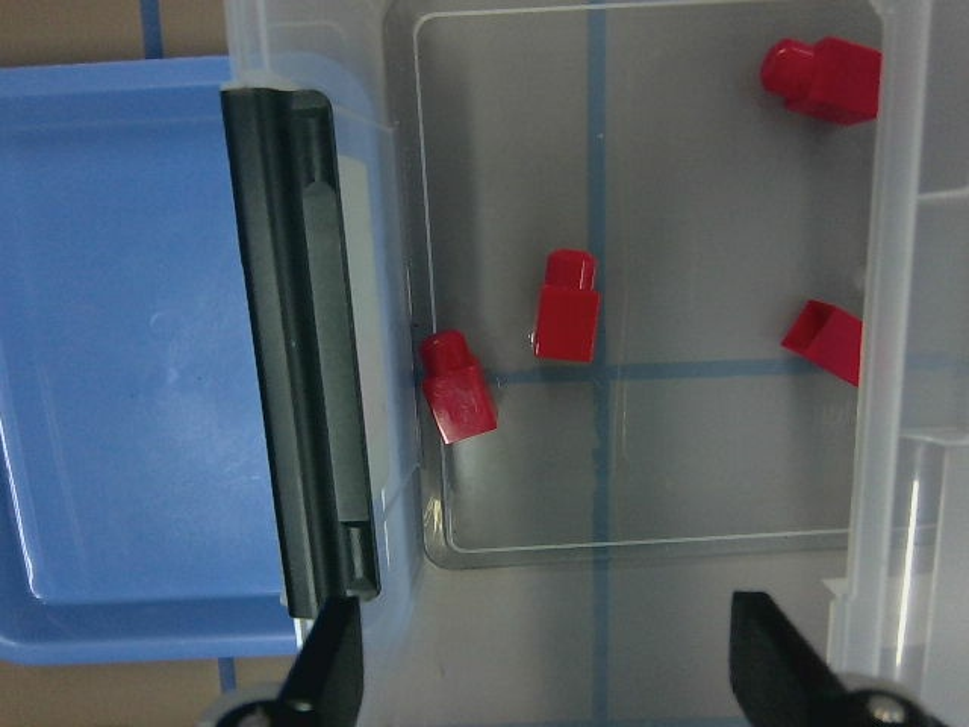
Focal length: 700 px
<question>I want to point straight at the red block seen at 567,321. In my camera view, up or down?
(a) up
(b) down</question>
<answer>(a)</answer>
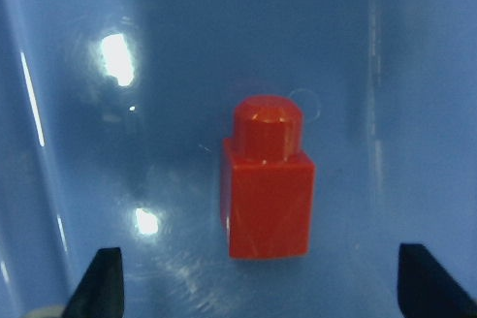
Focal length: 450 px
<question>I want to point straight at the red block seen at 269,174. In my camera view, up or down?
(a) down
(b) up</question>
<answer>(b)</answer>
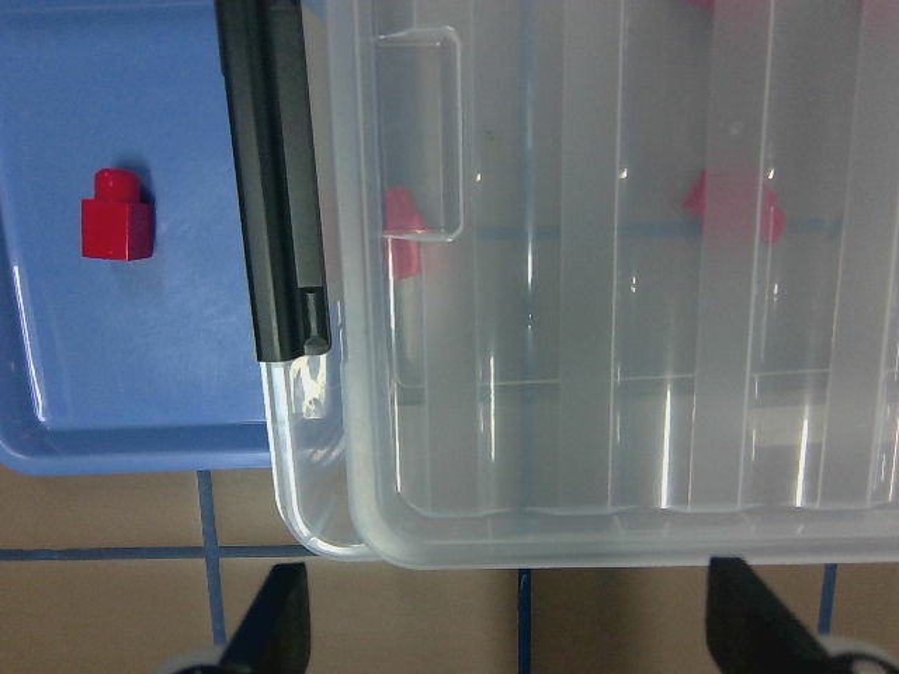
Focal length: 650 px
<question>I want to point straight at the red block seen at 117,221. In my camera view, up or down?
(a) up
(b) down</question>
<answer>(a)</answer>
